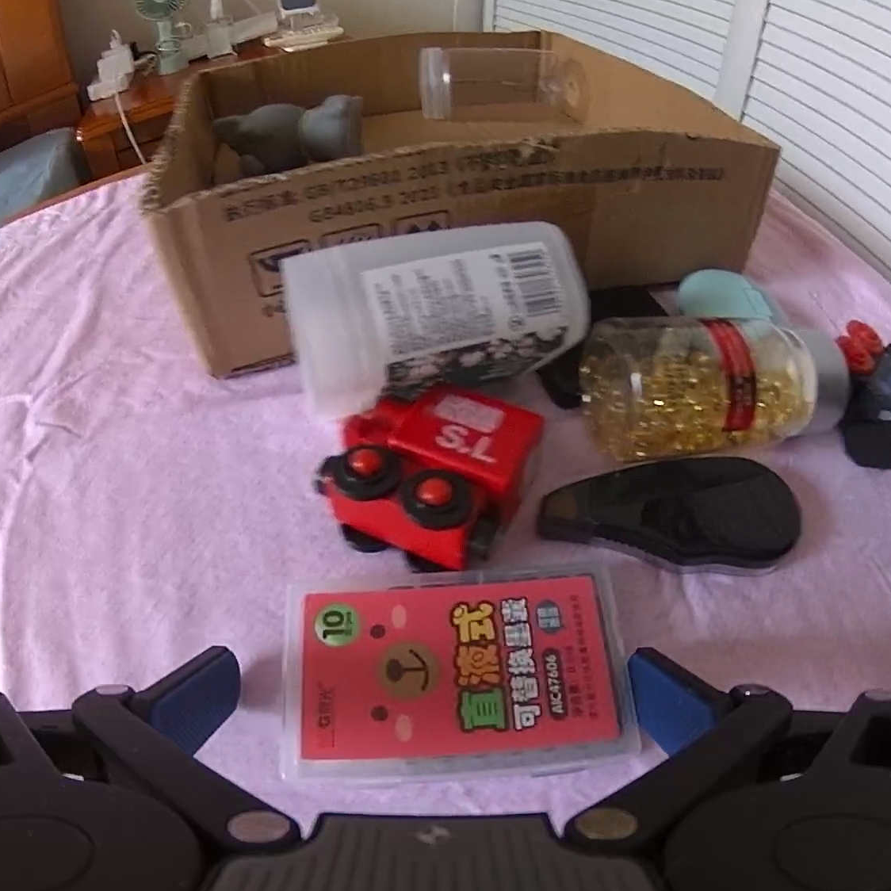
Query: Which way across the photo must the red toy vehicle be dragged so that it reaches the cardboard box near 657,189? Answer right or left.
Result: right
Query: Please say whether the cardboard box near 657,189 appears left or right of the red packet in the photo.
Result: right
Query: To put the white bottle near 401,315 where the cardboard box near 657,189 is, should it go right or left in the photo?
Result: right
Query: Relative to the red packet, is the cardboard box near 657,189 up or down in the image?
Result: up
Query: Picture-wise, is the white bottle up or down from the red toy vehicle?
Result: up
